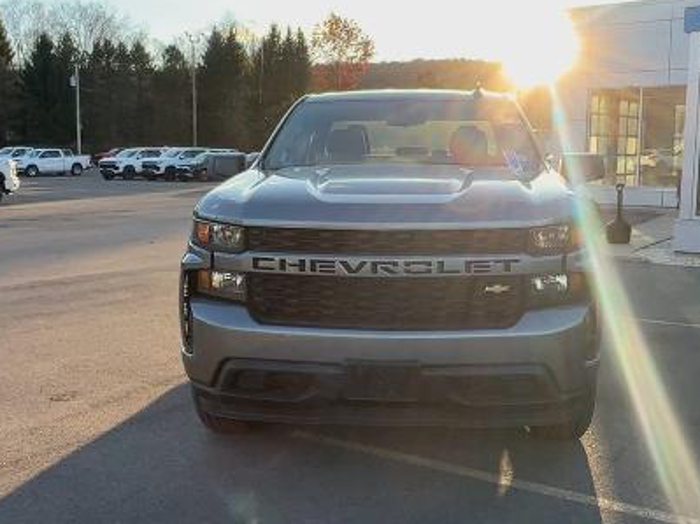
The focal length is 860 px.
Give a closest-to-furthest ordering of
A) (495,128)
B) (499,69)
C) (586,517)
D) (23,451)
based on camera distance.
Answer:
(586,517) < (23,451) < (495,128) < (499,69)

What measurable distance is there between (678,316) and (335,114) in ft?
14.3

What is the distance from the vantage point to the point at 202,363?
4.02 metres

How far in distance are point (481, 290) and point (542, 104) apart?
21.3 meters

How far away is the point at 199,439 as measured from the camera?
4.69m

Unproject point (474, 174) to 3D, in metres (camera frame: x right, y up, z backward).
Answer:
(0.67, 0.47, -4.57)

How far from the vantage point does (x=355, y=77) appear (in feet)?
248

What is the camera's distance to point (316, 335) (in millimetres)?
3788

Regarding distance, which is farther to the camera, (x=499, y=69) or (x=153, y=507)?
(x=499, y=69)

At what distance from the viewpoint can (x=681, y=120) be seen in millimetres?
21312

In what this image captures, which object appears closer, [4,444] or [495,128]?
[4,444]

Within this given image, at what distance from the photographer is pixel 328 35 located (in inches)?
2961

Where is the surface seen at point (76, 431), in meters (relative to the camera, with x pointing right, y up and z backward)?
(-1.51, -0.94, -4.86)

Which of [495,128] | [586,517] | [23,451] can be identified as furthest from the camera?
[495,128]

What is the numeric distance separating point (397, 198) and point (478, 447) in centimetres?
144

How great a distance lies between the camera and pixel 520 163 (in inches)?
196

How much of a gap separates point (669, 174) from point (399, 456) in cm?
1967

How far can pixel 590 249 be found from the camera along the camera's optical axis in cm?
412

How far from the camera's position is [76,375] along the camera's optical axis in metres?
6.04

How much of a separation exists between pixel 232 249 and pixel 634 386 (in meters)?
3.11

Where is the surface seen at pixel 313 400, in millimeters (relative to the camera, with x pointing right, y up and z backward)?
(-163, -620, -3856)

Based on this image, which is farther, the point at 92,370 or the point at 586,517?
the point at 92,370

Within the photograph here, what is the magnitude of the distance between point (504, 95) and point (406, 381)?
2970 millimetres
